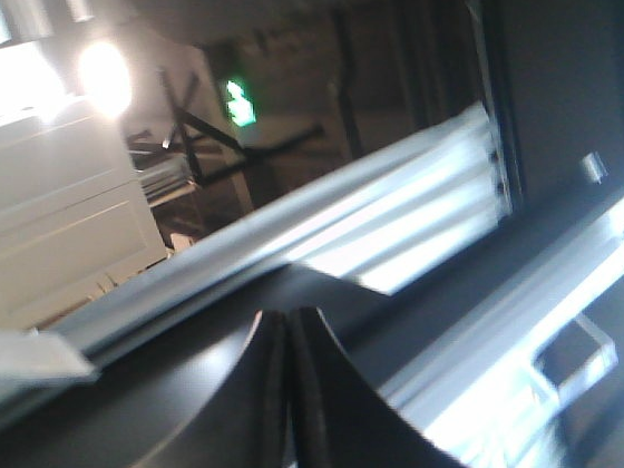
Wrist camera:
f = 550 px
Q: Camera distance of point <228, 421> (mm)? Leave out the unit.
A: 74
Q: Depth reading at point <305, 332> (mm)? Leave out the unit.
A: 101
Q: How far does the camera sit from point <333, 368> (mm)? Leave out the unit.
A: 89
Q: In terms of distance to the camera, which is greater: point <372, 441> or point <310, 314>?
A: point <310, 314>
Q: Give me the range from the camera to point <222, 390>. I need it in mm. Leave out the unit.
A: 83
